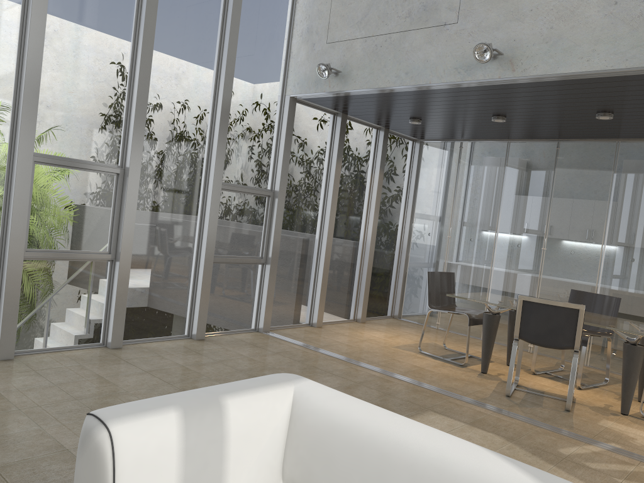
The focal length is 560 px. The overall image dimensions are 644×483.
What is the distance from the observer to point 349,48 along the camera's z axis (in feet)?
18.6

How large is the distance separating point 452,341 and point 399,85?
3507mm

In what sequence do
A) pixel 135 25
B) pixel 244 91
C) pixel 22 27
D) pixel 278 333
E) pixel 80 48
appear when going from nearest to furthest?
pixel 22 27
pixel 80 48
pixel 135 25
pixel 244 91
pixel 278 333

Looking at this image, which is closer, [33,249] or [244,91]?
[33,249]

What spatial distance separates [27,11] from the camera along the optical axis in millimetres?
4214

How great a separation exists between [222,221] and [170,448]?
13.9 ft

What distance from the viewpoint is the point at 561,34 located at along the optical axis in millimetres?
4276

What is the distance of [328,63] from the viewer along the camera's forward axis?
586 centimetres

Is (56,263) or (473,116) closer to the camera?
(56,263)

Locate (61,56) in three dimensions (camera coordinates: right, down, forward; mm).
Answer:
(-2090, -1488, 4482)

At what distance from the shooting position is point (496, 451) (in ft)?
12.0

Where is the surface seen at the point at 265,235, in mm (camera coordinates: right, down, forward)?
(-646, -68, 6326)

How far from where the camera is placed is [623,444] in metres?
4.08

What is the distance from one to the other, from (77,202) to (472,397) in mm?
3768

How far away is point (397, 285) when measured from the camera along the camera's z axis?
8414 mm

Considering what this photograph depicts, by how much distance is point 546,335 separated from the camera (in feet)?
15.8

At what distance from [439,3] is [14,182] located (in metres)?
3.86

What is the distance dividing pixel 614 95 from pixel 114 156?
4.32 metres

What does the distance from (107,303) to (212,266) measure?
46.5 inches

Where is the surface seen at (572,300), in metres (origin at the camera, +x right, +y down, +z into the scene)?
(2.79, 0.66, 6.22)

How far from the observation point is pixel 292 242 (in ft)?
22.0

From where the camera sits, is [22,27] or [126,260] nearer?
[22,27]

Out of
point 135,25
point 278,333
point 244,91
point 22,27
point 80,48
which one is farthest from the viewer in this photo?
point 278,333
